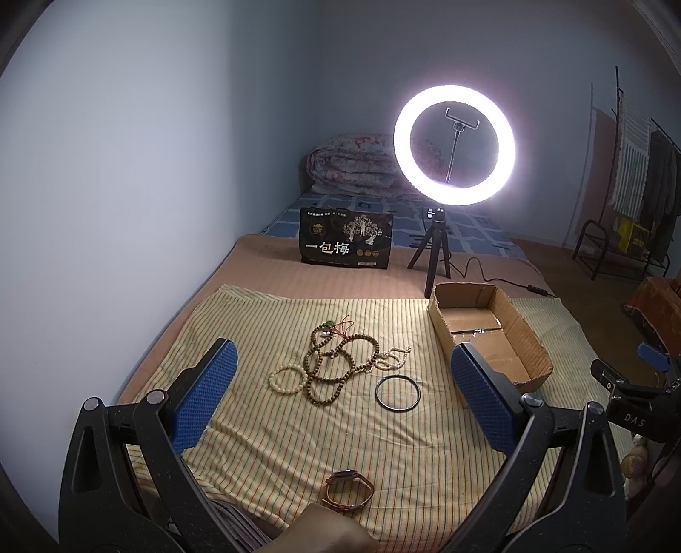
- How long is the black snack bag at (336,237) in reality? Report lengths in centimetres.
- 23.0cm.
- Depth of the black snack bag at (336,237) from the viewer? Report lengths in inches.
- 25.6in.
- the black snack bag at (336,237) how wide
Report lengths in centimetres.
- 14.4cm.
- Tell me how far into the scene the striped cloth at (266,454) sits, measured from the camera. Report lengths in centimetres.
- 26.7cm.
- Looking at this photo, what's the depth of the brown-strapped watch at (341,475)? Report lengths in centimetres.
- 23.7cm.
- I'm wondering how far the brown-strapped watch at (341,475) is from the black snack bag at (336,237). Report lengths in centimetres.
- 52.3cm.
